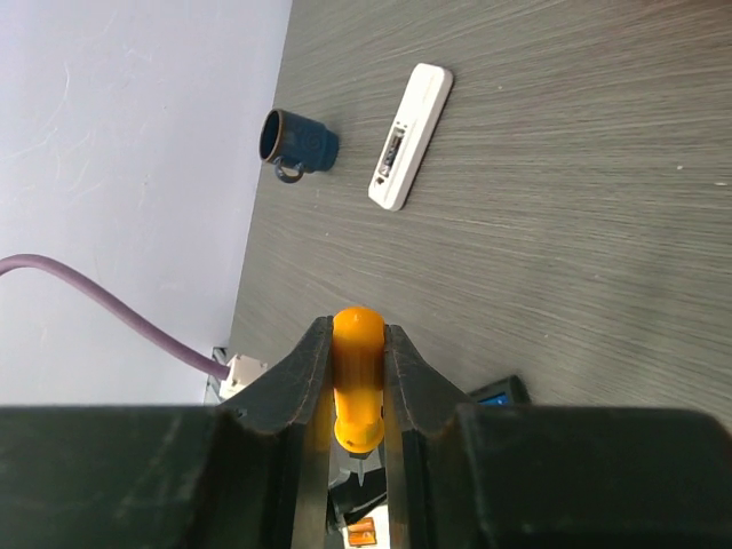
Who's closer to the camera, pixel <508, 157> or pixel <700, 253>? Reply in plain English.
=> It's pixel <700, 253>.
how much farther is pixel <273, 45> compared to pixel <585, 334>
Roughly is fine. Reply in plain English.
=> My estimate is 0.52 m.
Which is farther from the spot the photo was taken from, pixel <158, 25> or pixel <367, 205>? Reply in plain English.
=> Pixel <158, 25>, it's more distant.
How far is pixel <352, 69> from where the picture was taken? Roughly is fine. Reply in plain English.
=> Pixel <352, 69> sits about 0.54 m away.
